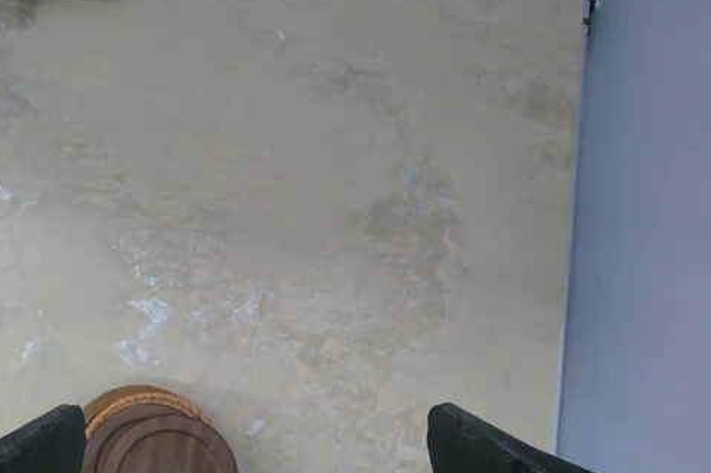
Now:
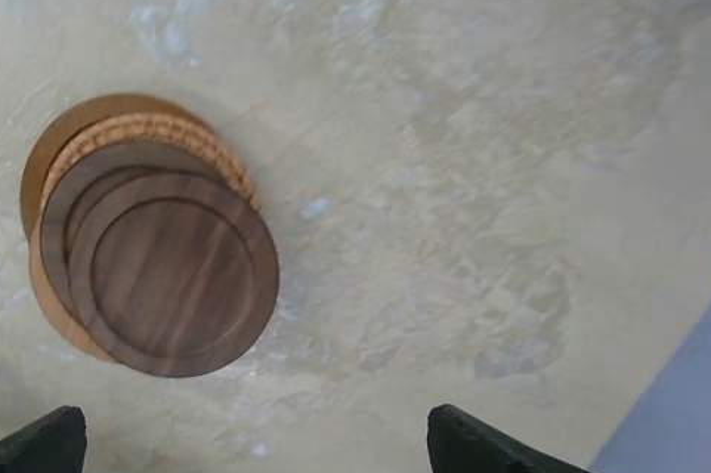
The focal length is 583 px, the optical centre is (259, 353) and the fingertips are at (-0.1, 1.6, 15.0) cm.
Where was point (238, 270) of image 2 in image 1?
[209, 465]
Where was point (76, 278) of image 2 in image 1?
out of view
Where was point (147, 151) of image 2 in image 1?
[137, 410]
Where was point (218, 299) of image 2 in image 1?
out of view
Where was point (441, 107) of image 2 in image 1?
[313, 345]
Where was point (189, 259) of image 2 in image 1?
[176, 466]
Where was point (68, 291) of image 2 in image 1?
out of view
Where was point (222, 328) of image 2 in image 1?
out of view
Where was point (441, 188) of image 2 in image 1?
[332, 392]
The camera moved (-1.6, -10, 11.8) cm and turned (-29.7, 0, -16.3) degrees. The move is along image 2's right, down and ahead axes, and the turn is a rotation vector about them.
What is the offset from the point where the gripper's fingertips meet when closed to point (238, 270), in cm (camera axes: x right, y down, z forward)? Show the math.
Match in image 1: (209, 465)
Lens distortion: small
Without the rotation = (209, 465) rotated by (29.7, 0, 16.3) degrees = (221, 139)
Disparity in y = 139 − 270 = -131 px
Pixels from centre = 139 − 353 = -214 px
Depth = (focal length × move down − pixels from centre × move ahead) ÷ disparity = (583 × (-10) − (-214) × 11.8) ÷ (-131) = (-5830 − (-2525.2)) ÷ (-131) = -3304.8 ÷ (-131) = 25.2 cm
Right of the camera = (x − centre x) × depth ÷ focal length = (238 − 259) × 25.2 ÷ 583 = -0.9 cm
Down from the camera = (y − centre y) × depth ÷ focal length = (270 − 353) × 25.2 ÷ 583 = -3.6 cm
From the fingertips = (right, down, depth) − fingertips = (-0.9, -3.6, 25.2) − (-0.1, 1.6, 15.0) = (-0.8, -5.2, 10.2) cm
Would closing now pinch that exact spot? no
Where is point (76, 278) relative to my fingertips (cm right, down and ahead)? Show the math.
Match in image 1: out of view, so can't triangulate
Depth by eye ≈ 24.4 cm
Right of the camera = (x − centre x) × depth ÷ focal length = (76 − 259) × 24.4 ÷ 583 = -7.7 cm
Down from the camera = (y − centre y) × depth ÷ focal length = (278 − 353) × 24.4 ÷ 583 = -3.1 cm
From the fingertips = (right, down, depth) − fingertips = (-7.7, -3.1, 24.4) − (-0.1, 1.6, 15.0) = (-7.6, -4.7, 9.4) cm
Would closing now pinch that exact spot? no
